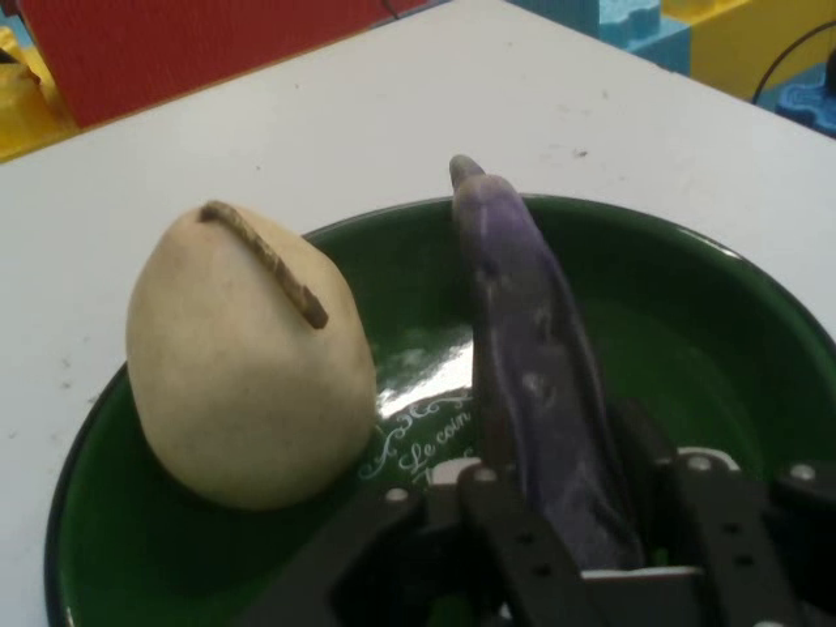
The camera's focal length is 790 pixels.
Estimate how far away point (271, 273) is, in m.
0.202
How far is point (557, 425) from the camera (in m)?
0.172
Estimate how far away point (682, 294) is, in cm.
26.3
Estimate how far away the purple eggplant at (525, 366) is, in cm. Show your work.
Real size ≈ 2.8 cm
Opposite edges: (472, 380), (590, 351)
Apparent size = √((590 − 472)² + (380 − 351)²) = 122 px
Distance = focal length × real size / apparent size = 790 × 2.8 / 122 = 18.1 cm
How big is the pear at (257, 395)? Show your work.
Real size ≈ 8.9 cm
Opposite edges: (209, 202), (285, 505)
Apparent size = √((285 − 209)² + (505 − 202)²) = 312 px
